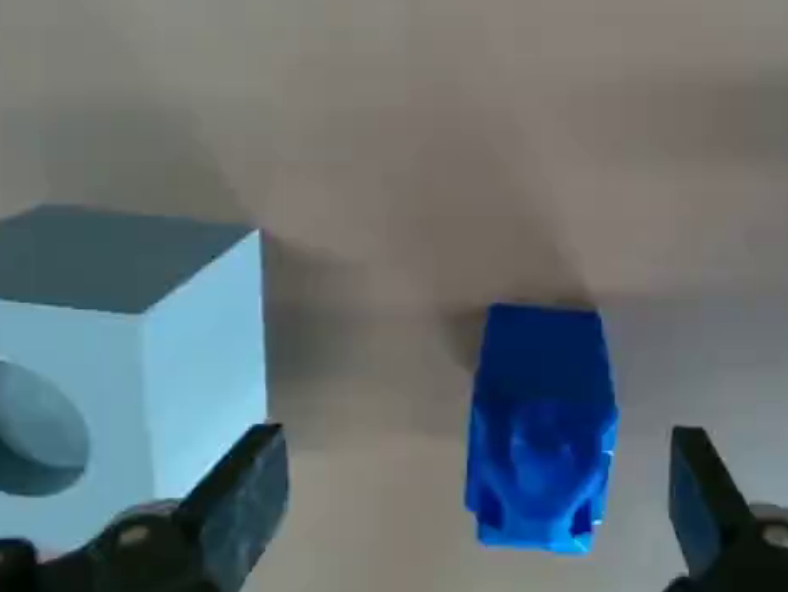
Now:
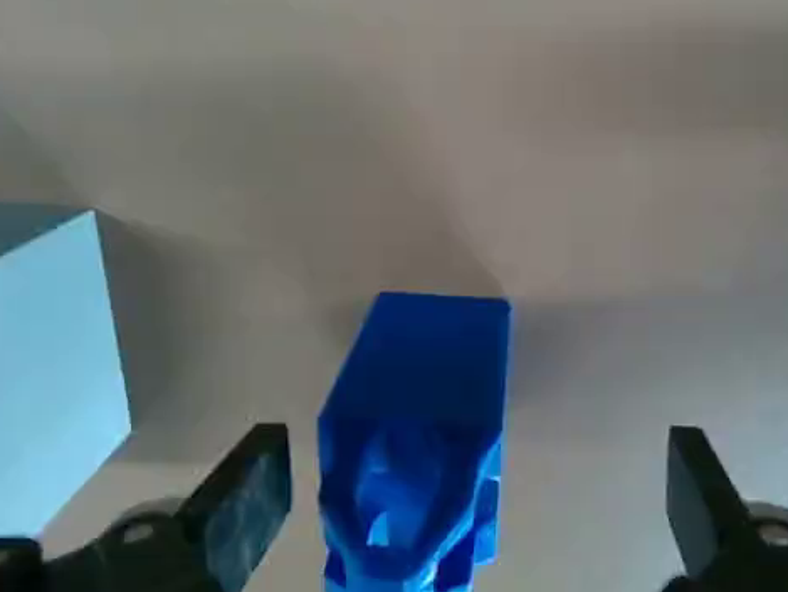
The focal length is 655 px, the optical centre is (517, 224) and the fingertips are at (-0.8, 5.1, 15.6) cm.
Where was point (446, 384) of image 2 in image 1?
[569, 371]
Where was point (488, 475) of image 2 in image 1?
[605, 448]
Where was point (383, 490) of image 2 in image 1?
[527, 454]
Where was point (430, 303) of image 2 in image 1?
[536, 315]
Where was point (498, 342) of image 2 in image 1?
[600, 339]
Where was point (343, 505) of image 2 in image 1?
[499, 464]
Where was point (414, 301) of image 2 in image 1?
[522, 313]
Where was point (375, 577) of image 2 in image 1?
[526, 520]
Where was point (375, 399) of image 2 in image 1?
[516, 382]
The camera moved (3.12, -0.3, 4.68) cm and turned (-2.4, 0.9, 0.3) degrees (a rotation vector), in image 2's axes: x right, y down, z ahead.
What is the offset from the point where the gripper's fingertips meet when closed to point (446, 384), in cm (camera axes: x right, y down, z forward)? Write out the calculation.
Match in image 1: (569, 371)
Lens distortion: small
With the camera's turn undone = (569, 371) rotated by (2.4, -0.9, -0.3) degrees = (559, 342)
Parallax in x = 559 - 446 = 113 px
Pixels from centre = 559 - 517 = 42 px
Depth = (focal length * move right - pixels from centre * move ahead) / parallax = (655 * 3.12 - 42 * 4.68) / 113 = (2043.6 - 196.56) / 113 = 1847.04 / 113 = 16.3 cm
Right of the camera = (x - centre x) * depth / focal length = (446 - 517) * 16.3 / 655 = -1.8 cm
Down from the camera = (y - centre y) * depth / focal length = (384 - 224) * 16.3 / 655 = 4.0 cm
From the fingertips = (right, down, depth) - fingertips = (-1.8, 4.0, 16.3) - (-0.8, 5.1, 15.6) = (-1.0, -1.1, 0.7) cm
Is that point where the fingertips would close? maybe
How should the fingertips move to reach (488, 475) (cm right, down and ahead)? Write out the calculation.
Match in image 1: (605, 448)
Lens distortion: small
With the camera's turn undone = (605, 448) rotated by (2.4, -0.9, -0.3) degrees = (595, 417)
Parallax in x = 595 - 488 = 107 px
Pixels from centre = 595 - 517 = 78 px
Depth = (focal length * move right - pixels from centre * move ahead) / parallax = (655 * 3.12 - 78 * 4.68) / 107 = (2043.6 - 365.04) / 107 = 1678.56 / 107 = 15.7 cm
Right of the camera = (x - centre x) * depth / focal length = (488 - 517) * 15.7 / 655 = -0.7 cm
Down from the camera = (y - centre y) * depth / focal length = (475 - 224) * 15.7 / 655 = 6.0 cm
From the fingertips = (right, down, depth) - fingertips = (-0.7, 6.0, 15.7) - (-0.8, 5.1, 15.6) = (0.1, 0.9, 0.1) cm
Is that point where the fingertips would close? yes
